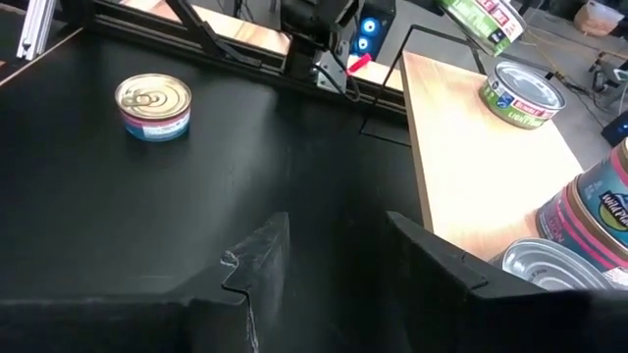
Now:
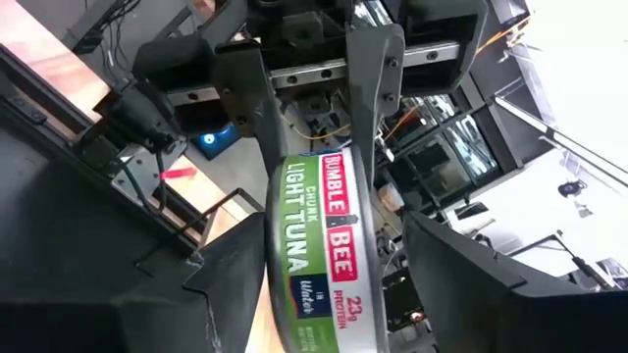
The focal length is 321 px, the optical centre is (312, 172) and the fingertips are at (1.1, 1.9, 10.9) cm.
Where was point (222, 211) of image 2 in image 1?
[407, 54]
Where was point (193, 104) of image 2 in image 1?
out of view
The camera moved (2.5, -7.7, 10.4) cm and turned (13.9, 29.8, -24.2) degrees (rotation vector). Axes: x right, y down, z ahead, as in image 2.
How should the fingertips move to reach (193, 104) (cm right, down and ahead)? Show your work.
Match in image 1: out of view, so can't triangulate
Depth by eye ≈ 19.8 cm
Right of the camera = (x - centre x) · depth / focal length = (193 - 312) · 19.8 / 321 = -7.3 cm
Down from the camera = (y - centre y) · depth / focal length = (104 - 172) · 19.8 / 321 = -4.2 cm
From the fingertips = (right, down, depth) - fingertips = (-7.3, -4.2, 19.8) - (1.1, 1.9, 10.9) = (-8.4, -6.1, 8.9) cm
Between the fingers? no
